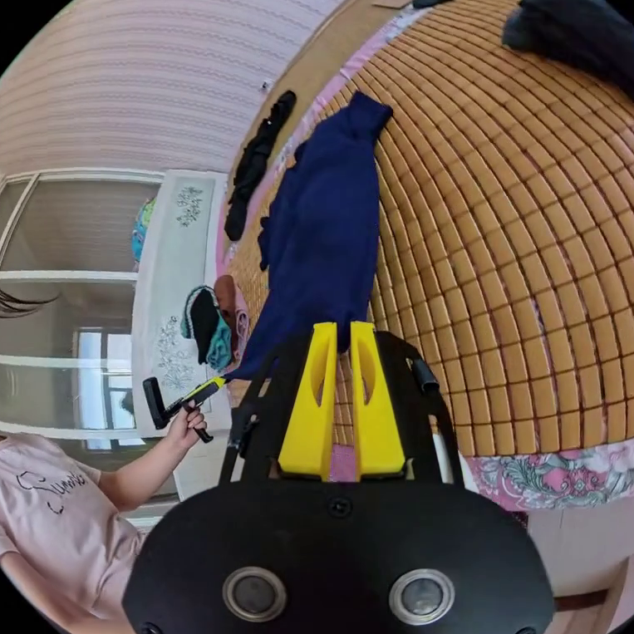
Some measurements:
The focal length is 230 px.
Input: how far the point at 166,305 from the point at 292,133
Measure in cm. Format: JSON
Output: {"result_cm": 118.2}
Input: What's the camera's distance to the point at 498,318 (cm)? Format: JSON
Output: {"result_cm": 19.9}
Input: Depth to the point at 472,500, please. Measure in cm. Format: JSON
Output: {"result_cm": 3.8}
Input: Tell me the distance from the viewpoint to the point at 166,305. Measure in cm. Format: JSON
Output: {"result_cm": 129.3}
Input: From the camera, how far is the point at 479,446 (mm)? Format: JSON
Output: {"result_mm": 202}
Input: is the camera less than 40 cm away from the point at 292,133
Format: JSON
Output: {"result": false}
